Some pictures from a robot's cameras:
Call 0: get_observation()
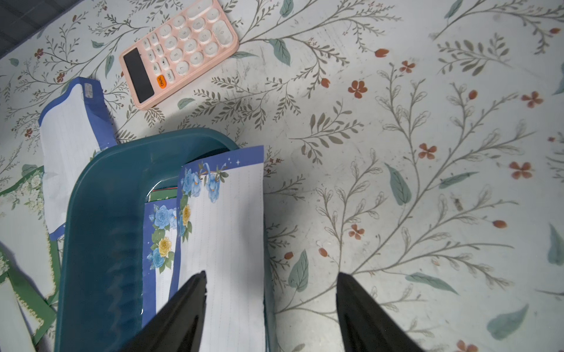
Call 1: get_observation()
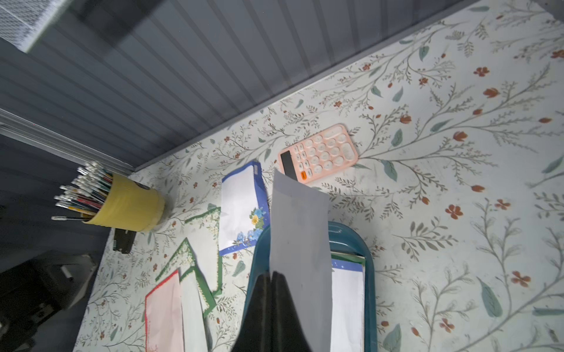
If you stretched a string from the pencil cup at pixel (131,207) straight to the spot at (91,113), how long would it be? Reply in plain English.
About 12.4 inches apart.
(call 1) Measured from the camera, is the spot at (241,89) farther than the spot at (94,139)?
No
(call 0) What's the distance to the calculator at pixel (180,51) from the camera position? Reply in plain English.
About 9.1 inches.
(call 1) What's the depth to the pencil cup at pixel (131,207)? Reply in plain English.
I'd say 18.0 inches.
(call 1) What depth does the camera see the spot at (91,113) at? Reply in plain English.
Approximately 22.0 inches.
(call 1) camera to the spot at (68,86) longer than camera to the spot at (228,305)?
Yes
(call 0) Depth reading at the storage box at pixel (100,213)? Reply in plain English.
Around 7.2 inches.
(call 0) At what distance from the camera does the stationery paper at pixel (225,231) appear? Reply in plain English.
Roughly 5.6 inches.
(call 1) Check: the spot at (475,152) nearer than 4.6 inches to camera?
No
